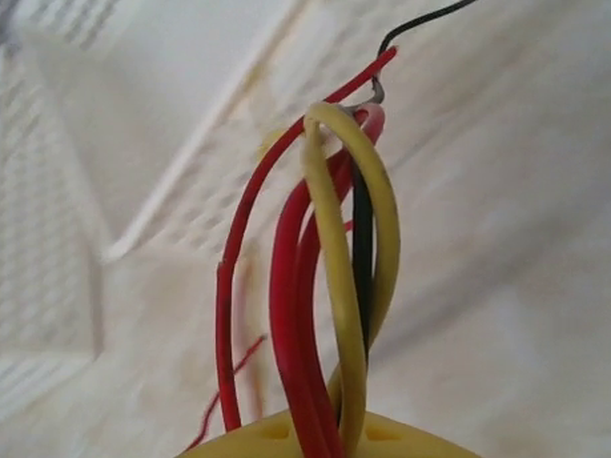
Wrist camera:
Relative to the camera, the point at column 76, row 265 sits at a depth of 41.4cm.
In camera coordinates, the point at column 61, row 92 has a depth of 39.2cm.
In this image, the depth of the point at column 340, row 241 is roughly 6.6cm.
The camera sees the point at column 348, row 65 at a depth of 26.7cm.
From the viewpoint of this photo, the point at column 188, row 233 is 27.7cm away.
Given the point at column 304, row 254 and the point at column 447, row 220, the farther one from the lens is the point at column 447, row 220.
